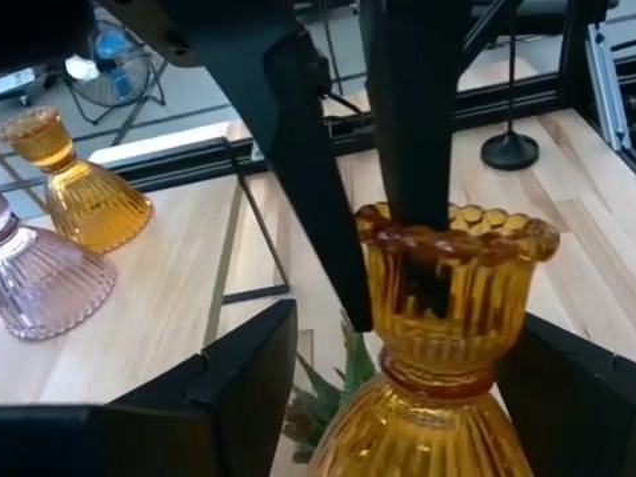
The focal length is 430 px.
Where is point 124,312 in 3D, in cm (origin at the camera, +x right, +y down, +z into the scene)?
(-11.7, 4.5, 27.2)

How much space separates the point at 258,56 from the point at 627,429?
0.248 feet

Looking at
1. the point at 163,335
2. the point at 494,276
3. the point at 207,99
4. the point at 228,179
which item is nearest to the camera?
the point at 494,276

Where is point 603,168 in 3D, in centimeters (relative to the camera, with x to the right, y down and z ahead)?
(32.0, -7.9, 45.7)

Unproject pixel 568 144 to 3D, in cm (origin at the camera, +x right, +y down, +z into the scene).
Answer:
(30.5, -11.5, 50.1)

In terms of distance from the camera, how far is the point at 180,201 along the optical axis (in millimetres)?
346

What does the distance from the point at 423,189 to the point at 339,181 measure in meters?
0.014

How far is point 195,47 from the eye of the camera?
6.7 cm

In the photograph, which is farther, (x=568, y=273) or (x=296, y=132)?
(x=568, y=273)

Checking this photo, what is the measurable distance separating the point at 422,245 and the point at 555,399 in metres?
0.037

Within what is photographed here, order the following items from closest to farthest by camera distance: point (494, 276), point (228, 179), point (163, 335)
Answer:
point (494, 276) < point (163, 335) < point (228, 179)

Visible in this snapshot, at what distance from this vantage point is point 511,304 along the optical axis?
73mm

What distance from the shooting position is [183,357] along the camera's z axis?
0.773 ft

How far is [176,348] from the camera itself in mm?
241

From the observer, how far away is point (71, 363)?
25.4 centimetres

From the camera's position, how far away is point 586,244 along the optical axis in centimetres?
39.3

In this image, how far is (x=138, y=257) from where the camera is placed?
1.009 ft

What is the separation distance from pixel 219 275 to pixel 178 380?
21.3 cm

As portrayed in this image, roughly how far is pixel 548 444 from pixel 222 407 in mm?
58

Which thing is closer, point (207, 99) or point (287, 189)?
point (287, 189)

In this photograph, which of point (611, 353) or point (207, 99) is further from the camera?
point (207, 99)

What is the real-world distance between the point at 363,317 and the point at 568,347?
0.037 meters

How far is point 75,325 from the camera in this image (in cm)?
27.1
